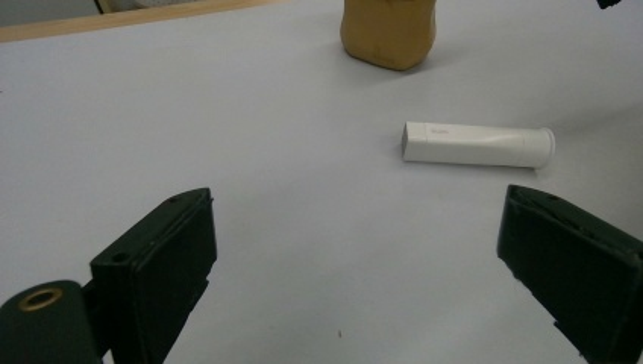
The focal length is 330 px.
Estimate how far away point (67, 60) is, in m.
0.288
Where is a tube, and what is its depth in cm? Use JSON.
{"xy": [477, 143], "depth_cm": 20.2}
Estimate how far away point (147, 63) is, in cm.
28.8
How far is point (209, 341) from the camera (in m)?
0.142
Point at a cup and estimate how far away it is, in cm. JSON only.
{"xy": [388, 29], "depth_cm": 26.4}
